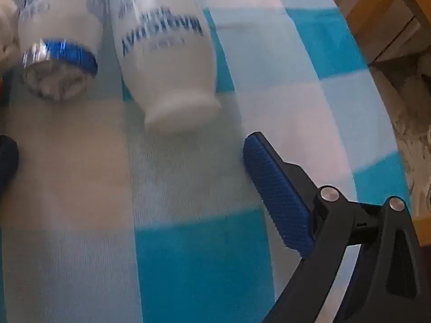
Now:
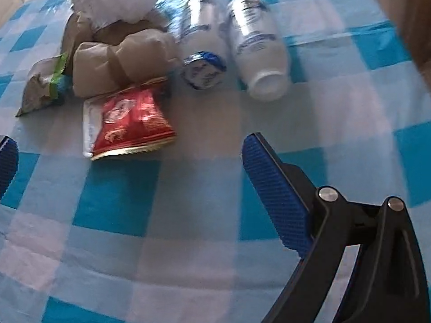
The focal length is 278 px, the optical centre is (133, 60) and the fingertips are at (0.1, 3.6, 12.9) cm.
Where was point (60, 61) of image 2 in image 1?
out of view
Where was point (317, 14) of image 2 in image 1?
out of view
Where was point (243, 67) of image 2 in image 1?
[137, 75]
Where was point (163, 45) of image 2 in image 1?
out of view
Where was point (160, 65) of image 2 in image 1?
out of view
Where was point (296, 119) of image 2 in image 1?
[220, 161]
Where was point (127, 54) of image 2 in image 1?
out of view
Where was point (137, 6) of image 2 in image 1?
out of view
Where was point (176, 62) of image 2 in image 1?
[14, 54]
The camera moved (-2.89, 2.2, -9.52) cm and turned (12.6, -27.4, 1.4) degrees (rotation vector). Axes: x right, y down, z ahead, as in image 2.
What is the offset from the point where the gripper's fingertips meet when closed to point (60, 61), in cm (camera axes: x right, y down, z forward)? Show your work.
Match in image 1: out of view, so can't triangulate
Estimated depth ≈ 26.7 cm
Right of the camera ≈ -7.2 cm
Down from the camera ≈ 0.1 cm
Offset = (right, down, depth) − fingertips = (-7.2, 0.1, 26.7) − (0.1, 3.6, 12.9) = (-7.3, -3.5, 13.8) cm
Between the fingers? no
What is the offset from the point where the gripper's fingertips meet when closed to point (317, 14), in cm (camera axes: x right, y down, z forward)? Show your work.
Match in image 1: out of view, so can't triangulate
Estimated depth ≈ 22.7 cm
Right of the camera ≈ 18.1 cm
Down from the camera ≈ -4.5 cm
Offset = (right, down, depth) − fingertips = (18.1, -4.5, 22.7) − (0.1, 3.6, 12.9) = (18.0, -8.1, 9.8) cm
Between the fingers? no
